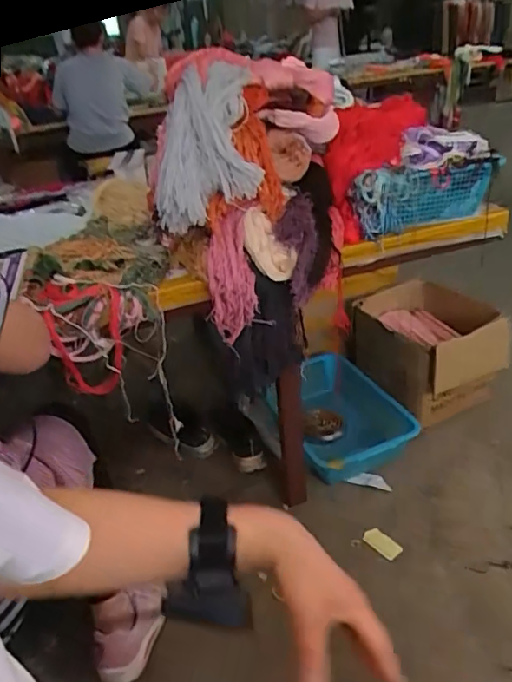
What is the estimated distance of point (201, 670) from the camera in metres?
1.02

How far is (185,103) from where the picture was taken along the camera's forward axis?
37.30 inches

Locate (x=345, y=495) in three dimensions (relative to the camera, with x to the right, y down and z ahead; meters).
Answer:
(0.228, 0.391, 1.385)

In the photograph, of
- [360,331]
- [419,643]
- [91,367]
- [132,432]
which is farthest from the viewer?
[132,432]

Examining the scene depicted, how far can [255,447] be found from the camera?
1.47m

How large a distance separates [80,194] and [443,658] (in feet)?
4.90

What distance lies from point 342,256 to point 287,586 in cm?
75.8

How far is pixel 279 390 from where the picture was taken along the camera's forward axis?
4.125ft

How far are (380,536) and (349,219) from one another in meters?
0.73

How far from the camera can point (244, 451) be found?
4.896 feet

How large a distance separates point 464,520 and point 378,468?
0.24 metres

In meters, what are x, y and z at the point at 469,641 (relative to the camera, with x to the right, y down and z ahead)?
(0.431, 0.608, 1.103)

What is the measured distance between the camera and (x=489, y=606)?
112.1cm

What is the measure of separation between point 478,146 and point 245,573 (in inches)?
37.67

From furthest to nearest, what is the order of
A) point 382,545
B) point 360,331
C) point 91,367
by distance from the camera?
point 360,331, point 382,545, point 91,367

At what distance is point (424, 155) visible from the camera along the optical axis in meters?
1.03

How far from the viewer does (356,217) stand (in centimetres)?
106.8

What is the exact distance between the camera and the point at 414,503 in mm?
1286

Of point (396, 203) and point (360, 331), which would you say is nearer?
point (396, 203)

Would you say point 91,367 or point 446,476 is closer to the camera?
point 91,367

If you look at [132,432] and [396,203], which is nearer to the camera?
[396,203]

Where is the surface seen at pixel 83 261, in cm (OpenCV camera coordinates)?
(-31.6, -14.6, 100.2)

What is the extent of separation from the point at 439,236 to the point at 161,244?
1.781ft
